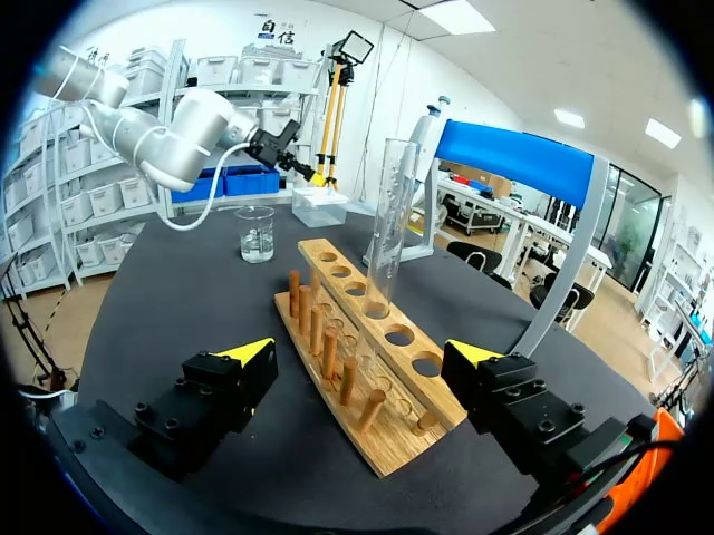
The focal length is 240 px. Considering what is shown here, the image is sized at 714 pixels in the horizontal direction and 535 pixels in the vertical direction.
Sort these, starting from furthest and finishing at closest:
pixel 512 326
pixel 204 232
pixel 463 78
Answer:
pixel 463 78
pixel 204 232
pixel 512 326

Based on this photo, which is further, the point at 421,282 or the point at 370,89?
the point at 370,89

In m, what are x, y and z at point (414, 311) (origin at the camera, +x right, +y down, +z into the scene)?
(0.073, 0.072, 0.318)

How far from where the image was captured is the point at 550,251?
2250 millimetres

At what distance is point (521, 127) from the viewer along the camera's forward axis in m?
4.077

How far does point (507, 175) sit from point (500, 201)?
1.732 m

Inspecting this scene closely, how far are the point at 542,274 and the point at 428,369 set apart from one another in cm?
312.1

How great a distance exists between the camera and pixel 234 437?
0.131m

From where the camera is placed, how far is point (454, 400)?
113mm

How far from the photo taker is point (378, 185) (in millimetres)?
2864

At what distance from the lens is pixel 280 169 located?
2093 millimetres

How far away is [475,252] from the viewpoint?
1083mm

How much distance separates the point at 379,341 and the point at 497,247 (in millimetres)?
3328

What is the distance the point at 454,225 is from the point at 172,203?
3.446 meters

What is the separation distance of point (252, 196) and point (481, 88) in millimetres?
4103

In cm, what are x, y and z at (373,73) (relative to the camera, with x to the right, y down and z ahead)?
(12.8, -211.7, 203.6)

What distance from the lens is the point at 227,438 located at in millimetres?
128

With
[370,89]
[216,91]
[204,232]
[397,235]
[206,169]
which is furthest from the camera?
[370,89]

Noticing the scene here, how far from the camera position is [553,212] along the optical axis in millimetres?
2215

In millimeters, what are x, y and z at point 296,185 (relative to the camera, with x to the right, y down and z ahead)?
(-594, -676, 1999)

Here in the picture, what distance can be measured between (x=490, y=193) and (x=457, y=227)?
1.633 meters

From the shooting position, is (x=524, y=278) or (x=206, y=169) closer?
(x=206, y=169)

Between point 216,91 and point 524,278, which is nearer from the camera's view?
point 216,91
